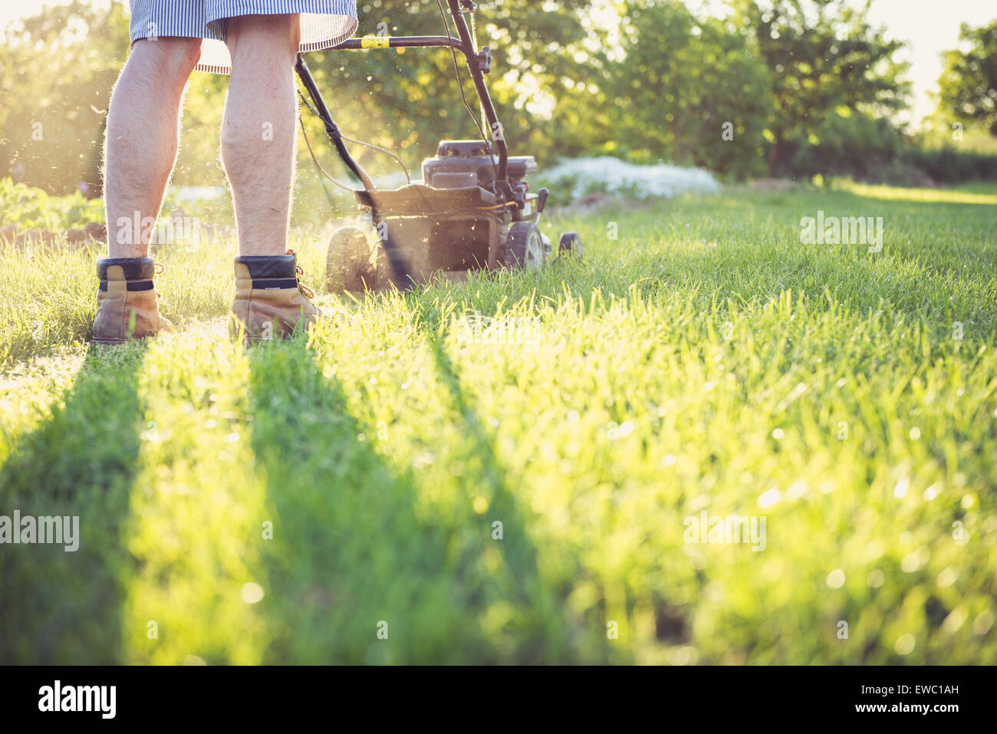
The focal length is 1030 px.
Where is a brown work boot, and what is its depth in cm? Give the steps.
Pixel: (270, 297)
Endpoints: (266, 339), (272, 255)
Size in pixels = √((272 − 266)² + (339 − 255)²) = 84 px
True size ≈ 15.0 cm
Depth = focal length × true size ÷ size in pixels = 1030 × 15.0 ÷ 84 = 183.9 cm
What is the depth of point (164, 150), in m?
1.838
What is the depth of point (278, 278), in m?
1.825
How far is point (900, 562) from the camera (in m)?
1.111
